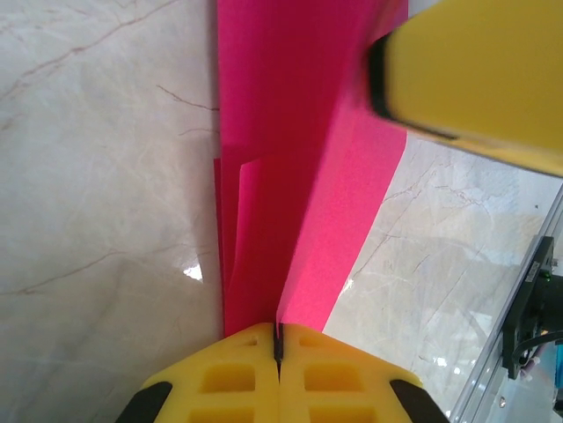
Pixel (321, 359) further away than pixel (463, 334)? (yes/no)
=> No
Which one is more distant from the lens: pixel (525, 410) or pixel (217, 389)? Answer in a sentence.
=> That would be pixel (525, 410).
depth from camera for pixel (157, 86)
Tell me briefly.
=> Depth: 6.7 cm.
What is the depth value of pixel (282, 206)? Tell me briefly.
=> 8.5 cm.
Estimate the distance between the camera and pixel (128, 237). Tell me briefly.
=> Around 6.6 cm.
What is the Euclidean distance between pixel (463, 334) and pixel (321, 359)? Answer in a sentence.
=> My estimate is 20.5 cm.
